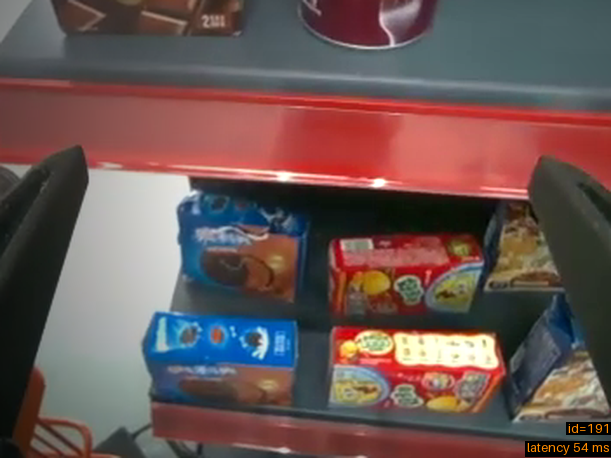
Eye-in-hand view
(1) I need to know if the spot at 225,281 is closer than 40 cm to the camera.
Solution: no
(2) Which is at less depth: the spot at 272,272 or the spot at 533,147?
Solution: the spot at 533,147
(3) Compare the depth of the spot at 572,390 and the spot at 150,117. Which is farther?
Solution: the spot at 572,390
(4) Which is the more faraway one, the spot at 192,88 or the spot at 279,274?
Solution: the spot at 279,274
